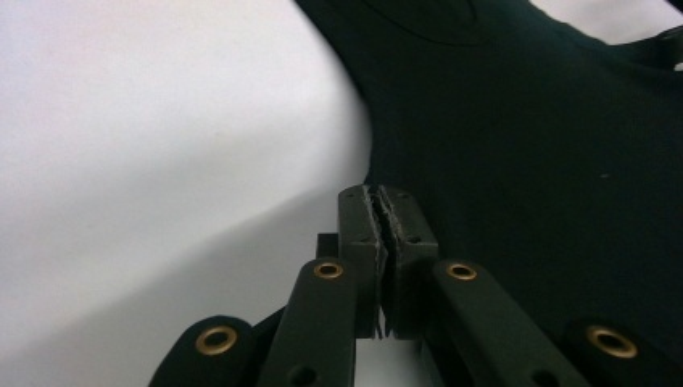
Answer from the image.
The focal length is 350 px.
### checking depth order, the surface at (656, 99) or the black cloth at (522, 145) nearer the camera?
The black cloth at (522, 145)

